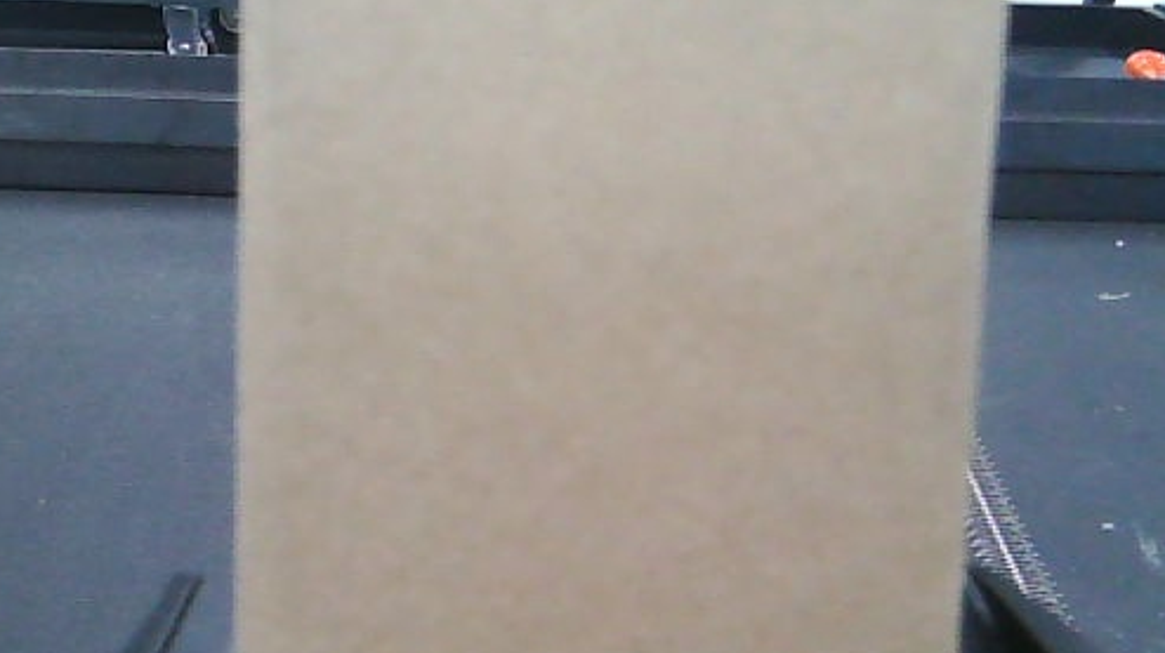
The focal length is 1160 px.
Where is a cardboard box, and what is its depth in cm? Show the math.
Location: (614, 274)
Endpoints: (239, 362), (977, 372)
Span in the image = √((977 - 239)² + (372 - 362)²) = 738 px
True span ≈ 5.1 cm
Distance = focal length × true span / span in the image = 1160 × 5.1 / 738 = 8.0 cm
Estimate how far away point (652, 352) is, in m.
0.08
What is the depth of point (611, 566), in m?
0.08
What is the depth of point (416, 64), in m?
0.07
